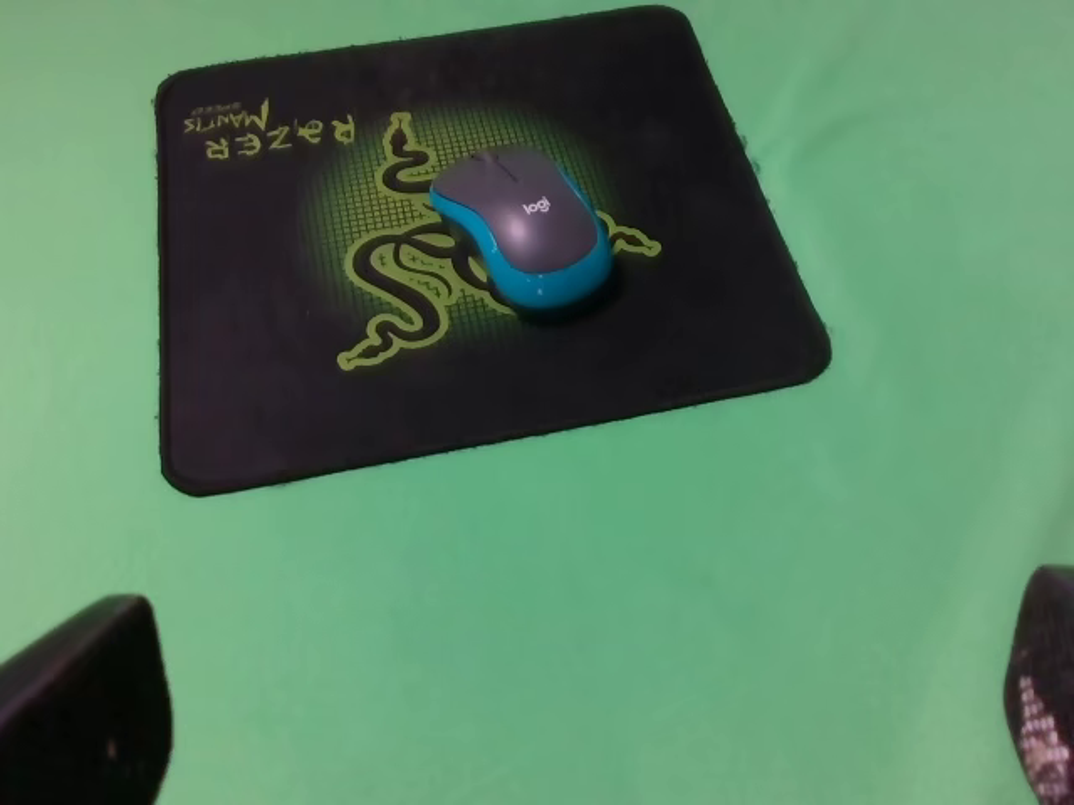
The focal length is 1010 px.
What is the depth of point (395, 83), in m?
0.51
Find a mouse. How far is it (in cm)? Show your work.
Position in the image: (534, 227)
Endpoints: (483, 259), (577, 187)
Apparent size = √((577 − 483)² + (259 − 187)²) = 118 px
Real size ≈ 5.1 cm
Depth = focal length × real size / apparent size = 1010 × 5.1 / 118 = 43.7 cm
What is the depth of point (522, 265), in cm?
41.6
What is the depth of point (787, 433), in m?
0.41
